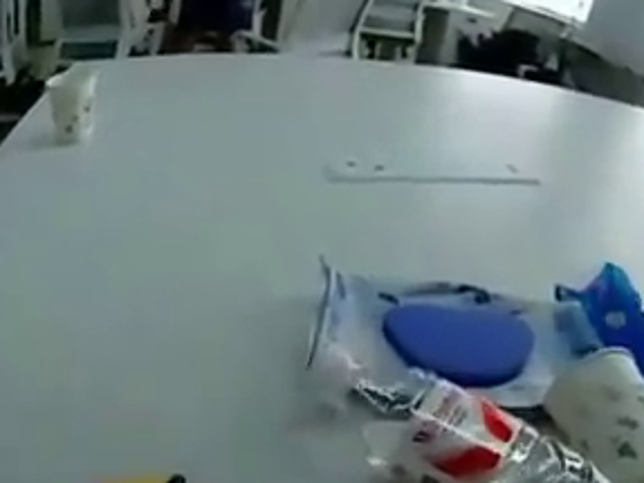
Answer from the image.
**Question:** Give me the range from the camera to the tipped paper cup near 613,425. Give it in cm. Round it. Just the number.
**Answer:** 21

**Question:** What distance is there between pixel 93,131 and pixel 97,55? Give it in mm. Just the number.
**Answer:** 1947

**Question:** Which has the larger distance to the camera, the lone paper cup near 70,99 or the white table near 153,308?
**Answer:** lone paper cup

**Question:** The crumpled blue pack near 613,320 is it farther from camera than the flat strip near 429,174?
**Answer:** no

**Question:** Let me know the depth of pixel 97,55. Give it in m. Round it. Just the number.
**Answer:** 2.13

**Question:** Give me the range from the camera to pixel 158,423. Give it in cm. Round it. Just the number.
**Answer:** 25

